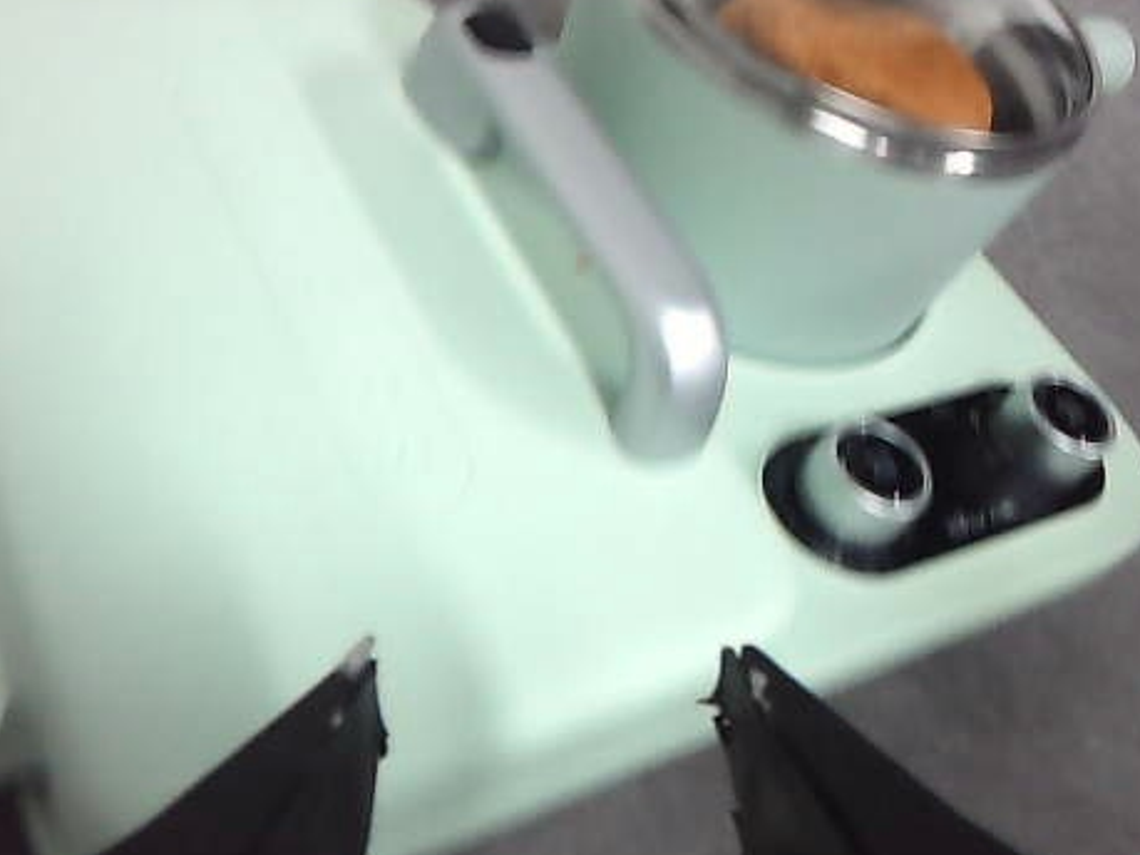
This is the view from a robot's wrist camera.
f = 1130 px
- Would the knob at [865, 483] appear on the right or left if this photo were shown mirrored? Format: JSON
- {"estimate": "left"}
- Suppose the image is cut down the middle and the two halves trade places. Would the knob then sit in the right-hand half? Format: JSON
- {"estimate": "no"}
